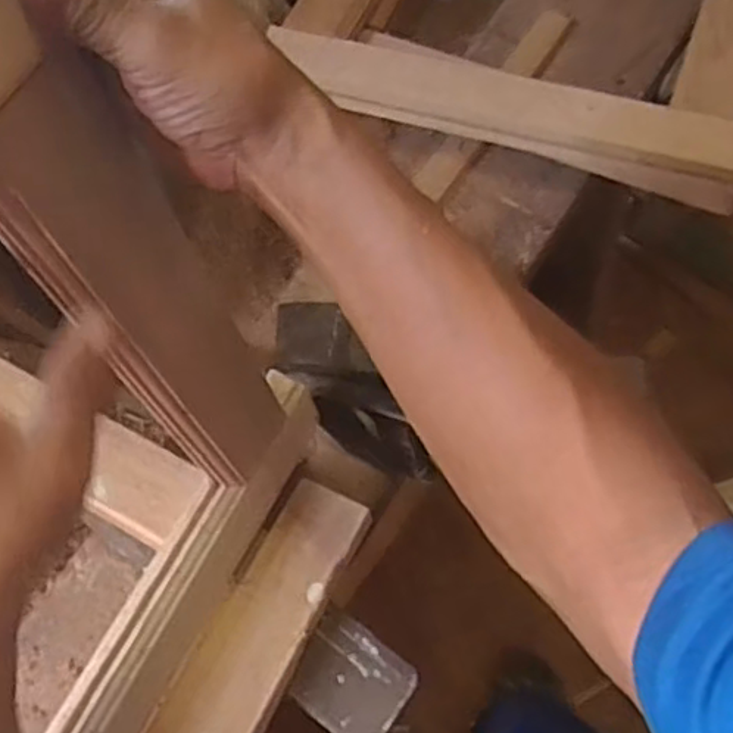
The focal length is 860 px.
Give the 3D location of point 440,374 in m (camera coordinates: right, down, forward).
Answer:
(0.030, 0.003, 0.346)

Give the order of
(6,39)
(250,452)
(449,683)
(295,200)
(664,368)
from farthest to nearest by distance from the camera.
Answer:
(664,368) > (449,683) > (250,452) > (295,200) > (6,39)

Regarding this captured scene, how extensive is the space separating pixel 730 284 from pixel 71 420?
1.416 metres

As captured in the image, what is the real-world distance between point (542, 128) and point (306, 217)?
1.701 ft

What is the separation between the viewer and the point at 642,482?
1.041 feet

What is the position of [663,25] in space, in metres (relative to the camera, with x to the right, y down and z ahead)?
(0.307, -0.353, 0.892)

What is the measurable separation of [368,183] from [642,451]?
145 mm

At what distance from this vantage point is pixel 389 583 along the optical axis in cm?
128.9

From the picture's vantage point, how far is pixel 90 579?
73.1cm

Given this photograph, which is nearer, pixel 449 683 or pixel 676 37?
pixel 676 37

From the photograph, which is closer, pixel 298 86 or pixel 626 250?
pixel 298 86

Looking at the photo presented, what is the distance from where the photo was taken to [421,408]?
14.13 inches

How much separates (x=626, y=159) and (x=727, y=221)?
0.815m

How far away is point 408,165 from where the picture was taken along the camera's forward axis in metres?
0.882

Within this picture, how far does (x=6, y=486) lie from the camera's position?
0.294m

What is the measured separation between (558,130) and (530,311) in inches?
20.23

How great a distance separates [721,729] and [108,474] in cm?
53.4

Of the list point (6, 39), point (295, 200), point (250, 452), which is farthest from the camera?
point (250, 452)

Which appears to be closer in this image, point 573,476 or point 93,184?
point 573,476

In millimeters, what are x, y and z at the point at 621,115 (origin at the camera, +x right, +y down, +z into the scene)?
(233, -229, 786)

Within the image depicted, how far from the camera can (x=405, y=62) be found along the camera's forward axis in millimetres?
852

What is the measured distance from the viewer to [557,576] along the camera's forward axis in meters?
0.342

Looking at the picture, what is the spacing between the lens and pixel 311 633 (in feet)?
2.103
